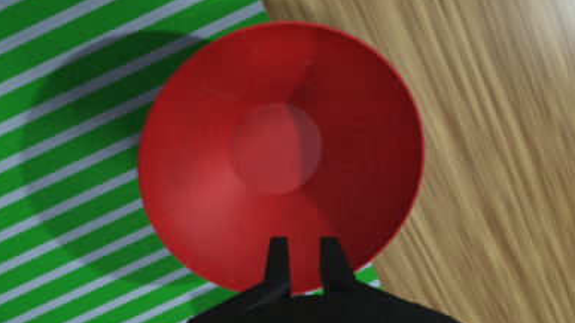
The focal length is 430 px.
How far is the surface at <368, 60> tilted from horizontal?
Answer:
approx. 57°
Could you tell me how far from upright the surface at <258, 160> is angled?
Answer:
approx. 90°
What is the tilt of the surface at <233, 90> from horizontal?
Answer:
approx. 37°
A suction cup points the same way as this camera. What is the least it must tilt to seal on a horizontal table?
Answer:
approx. 21°
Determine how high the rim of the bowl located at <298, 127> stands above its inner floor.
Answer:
approx. 3.4 cm
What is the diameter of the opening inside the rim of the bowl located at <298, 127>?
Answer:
approx. 12.2 cm
